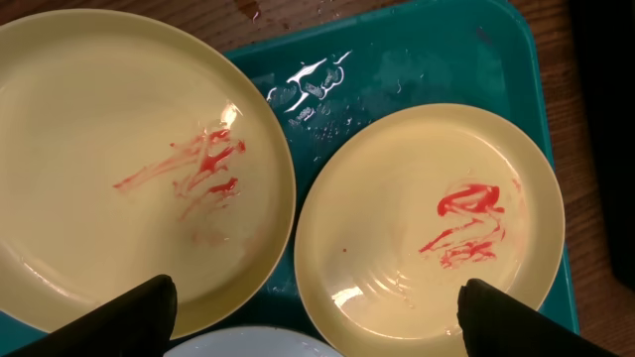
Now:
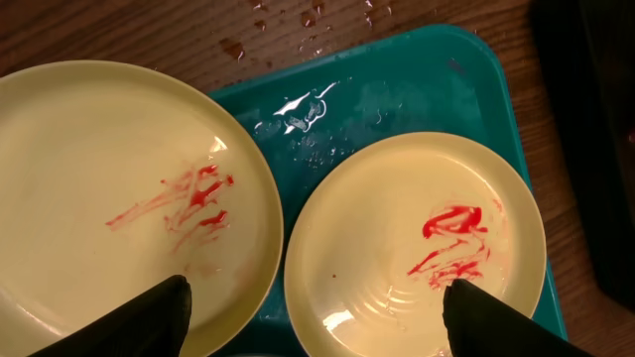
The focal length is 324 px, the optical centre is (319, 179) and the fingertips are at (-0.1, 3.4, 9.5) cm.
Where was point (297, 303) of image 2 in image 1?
[307, 276]
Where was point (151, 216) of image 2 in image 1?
[159, 180]
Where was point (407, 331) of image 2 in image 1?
[415, 309]
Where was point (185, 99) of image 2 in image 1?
[198, 58]
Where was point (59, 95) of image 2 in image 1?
[65, 47]
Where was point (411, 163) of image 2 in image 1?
[429, 136]
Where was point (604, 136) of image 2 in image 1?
out of view
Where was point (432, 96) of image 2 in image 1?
[455, 67]
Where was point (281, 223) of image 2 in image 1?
[293, 193]
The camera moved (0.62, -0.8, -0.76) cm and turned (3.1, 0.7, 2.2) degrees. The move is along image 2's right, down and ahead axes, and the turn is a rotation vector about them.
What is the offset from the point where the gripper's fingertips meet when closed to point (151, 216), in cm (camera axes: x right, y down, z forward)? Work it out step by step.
Same point in image 1: (159, 180)
Lens distortion: small, but there's too little parallax to triangulate reliably
Estimated depth ≈ 19.8 cm
Right of the camera = (x - centre x) * depth / focal length = (151 - 319) * 19.8 / 324 = -10.3 cm
Down from the camera = (y - centre y) * depth / focal length = (216 - 179) * 19.8 / 324 = 2.3 cm
From the fingertips = (right, down, depth) - fingertips = (-10.3, 2.3, 19.8) - (-0.1, 3.4, 9.5) = (-10.2, -1.1, 10.3) cm
Would the fingertips close on that exact spot? no
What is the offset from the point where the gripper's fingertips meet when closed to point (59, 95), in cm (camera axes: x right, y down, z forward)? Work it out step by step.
Same point in image 1: (65, 47)
Lens distortion: small, but there's too little parallax to triangulate reliably
Estimated depth ≈ 17.2 cm
Right of the camera ≈ -14.0 cm
Down from the camera ≈ -4.5 cm
From the fingertips = (right, down, depth) - fingertips = (-14.0, -4.5, 17.2) - (-0.1, 3.4, 9.5) = (-13.9, -7.9, 7.7) cm
Would the fingertips close on that exact spot? no
